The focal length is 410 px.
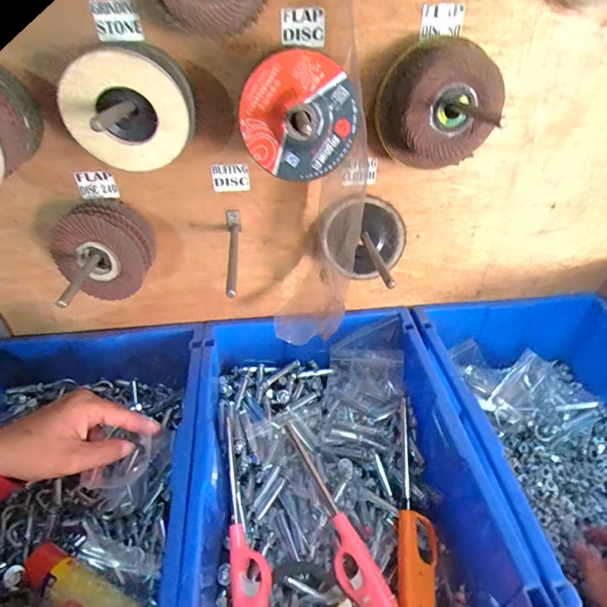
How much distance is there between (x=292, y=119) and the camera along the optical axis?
32.9 cm

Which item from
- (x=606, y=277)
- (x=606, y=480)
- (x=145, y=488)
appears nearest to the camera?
(x=145, y=488)

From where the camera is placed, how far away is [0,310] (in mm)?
536

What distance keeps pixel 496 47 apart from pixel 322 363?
0.433m

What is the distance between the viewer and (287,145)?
1.123 ft

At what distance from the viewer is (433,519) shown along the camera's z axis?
1.583ft

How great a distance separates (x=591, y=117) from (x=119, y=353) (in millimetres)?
651

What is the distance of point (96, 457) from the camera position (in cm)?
39.2

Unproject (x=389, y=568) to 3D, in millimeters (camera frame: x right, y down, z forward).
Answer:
(99, 303, 467)

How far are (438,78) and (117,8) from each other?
0.937 feet

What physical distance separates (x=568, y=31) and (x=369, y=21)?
0.202 meters

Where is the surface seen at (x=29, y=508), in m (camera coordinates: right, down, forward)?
(-0.315, 0.235, 0.468)

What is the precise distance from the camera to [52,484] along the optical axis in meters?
0.486

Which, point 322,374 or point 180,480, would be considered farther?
point 322,374

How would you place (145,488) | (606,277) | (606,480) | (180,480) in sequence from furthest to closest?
1. (606,277)
2. (606,480)
3. (145,488)
4. (180,480)

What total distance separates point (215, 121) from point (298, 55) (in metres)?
0.131

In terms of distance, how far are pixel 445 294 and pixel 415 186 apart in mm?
183

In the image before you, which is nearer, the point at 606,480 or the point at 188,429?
the point at 188,429

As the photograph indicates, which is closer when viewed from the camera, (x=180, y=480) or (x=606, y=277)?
(x=180, y=480)

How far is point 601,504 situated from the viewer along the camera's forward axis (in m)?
0.523

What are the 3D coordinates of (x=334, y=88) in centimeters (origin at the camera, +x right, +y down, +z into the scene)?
(2.5, -17.2, 32.6)

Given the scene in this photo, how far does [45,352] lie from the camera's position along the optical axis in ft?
1.840

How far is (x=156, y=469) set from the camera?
0.478m
